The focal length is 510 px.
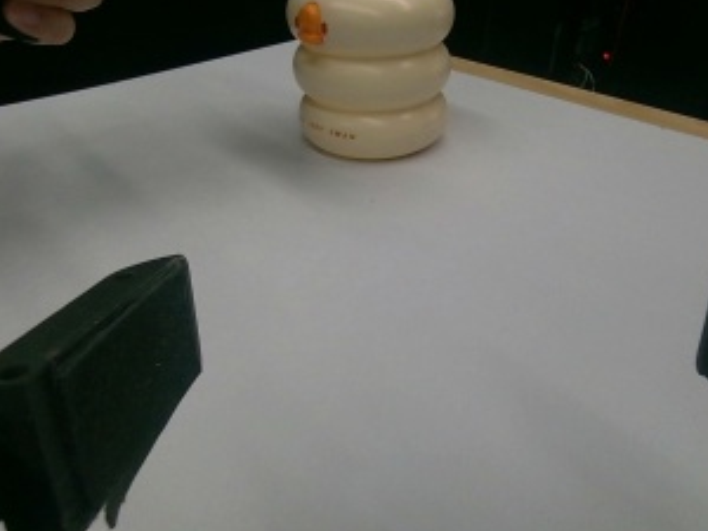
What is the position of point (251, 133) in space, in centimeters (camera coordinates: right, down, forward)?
(-7.3, -9.5, 37.7)

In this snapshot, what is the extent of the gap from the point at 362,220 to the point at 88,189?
0.165 meters

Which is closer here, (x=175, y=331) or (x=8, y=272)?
(x=175, y=331)

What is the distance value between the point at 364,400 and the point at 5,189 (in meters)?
0.262

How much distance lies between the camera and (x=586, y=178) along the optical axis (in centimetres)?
30.7

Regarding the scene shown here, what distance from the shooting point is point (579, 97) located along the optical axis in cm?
47.3

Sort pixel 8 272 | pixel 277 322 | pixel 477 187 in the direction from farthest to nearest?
pixel 477 187 → pixel 8 272 → pixel 277 322

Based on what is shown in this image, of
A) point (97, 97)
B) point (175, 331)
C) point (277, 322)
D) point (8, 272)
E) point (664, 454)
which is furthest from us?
point (97, 97)

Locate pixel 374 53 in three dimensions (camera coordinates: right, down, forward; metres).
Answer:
(0.012, -0.121, 0.290)

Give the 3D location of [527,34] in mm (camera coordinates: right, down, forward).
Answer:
(493, -657, 1401)

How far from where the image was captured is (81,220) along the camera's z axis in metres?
0.289

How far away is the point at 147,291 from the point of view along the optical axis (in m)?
0.077

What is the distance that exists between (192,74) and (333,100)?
0.235m

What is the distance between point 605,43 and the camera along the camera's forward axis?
1.702m

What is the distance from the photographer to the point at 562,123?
1.227 ft

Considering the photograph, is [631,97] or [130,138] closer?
[130,138]

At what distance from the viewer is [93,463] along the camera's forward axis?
0.065 meters

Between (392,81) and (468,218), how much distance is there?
94 mm

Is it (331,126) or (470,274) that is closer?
(470,274)

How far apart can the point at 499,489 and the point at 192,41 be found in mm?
643

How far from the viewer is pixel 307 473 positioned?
0.164 meters

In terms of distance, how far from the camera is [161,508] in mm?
158
